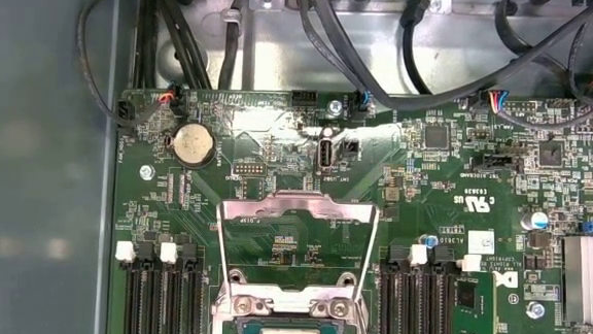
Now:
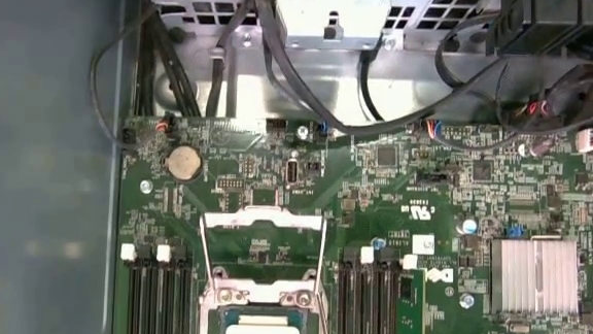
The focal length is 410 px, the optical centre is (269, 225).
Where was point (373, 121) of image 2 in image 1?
[418, 95]
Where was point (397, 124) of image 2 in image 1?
[451, 97]
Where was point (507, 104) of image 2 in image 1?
[578, 76]
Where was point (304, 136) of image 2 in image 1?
[337, 112]
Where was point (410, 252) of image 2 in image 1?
[466, 251]
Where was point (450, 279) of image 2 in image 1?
[514, 285]
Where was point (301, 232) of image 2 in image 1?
[334, 227]
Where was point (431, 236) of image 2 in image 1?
[491, 232]
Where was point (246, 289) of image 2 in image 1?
[269, 296]
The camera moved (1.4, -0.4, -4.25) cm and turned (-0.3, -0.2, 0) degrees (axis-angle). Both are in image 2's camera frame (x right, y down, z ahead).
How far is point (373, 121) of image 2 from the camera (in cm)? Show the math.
Match in image 1: (418, 95)
Lens distortion: small
Corrected for the turn = (418, 95) rotated by (0.3, 0.2, 0) degrees = (420, 92)
Shift in x = 420 − 373 = 47 px
Pixels from centre = 420 − 269 = 151 px
Depth = (focal length × move right − pixels from centre × move ahead) ÷ shift = (410 × 1.4 − 151 × (-4.25)) ÷ 47 = (574 − (-641.75)) ÷ 47 = 1215.75 ÷ 47 = 25.9 cm
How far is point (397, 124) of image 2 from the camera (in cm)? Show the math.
Match in image 1: (451, 97)
Lens distortion: small
Corrected for the turn = (451, 97) rotated by (0.3, 0.2, 0) degrees = (453, 94)
Shift in x = 453 − 397 = 56 px
Pixels from centre = 453 − 269 = 184 px
Depth = (focal length × move right − pixels from centre × move ahead) ÷ shift = (410 × 1.4 − 184 × (-4.25)) ÷ 56 = (574 − (-782)) ÷ 56 = 1356 ÷ 56 = 24.2 cm
